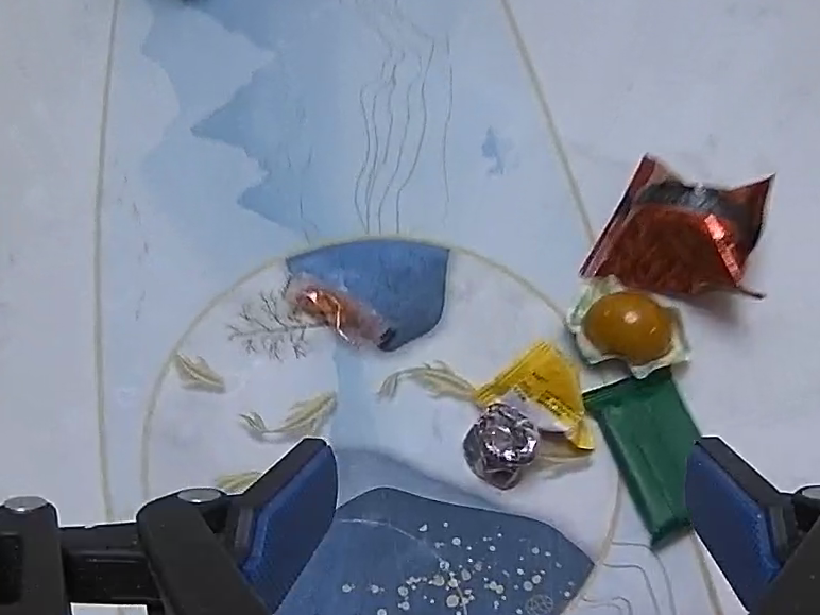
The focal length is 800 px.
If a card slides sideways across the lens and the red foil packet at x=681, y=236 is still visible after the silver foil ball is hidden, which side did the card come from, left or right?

Left

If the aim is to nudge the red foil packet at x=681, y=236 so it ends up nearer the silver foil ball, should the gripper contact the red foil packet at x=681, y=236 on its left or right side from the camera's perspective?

Right

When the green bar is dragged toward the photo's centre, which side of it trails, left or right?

Right

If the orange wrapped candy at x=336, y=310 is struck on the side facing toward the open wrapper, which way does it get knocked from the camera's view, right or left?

Left

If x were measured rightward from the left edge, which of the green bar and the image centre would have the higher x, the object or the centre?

The object

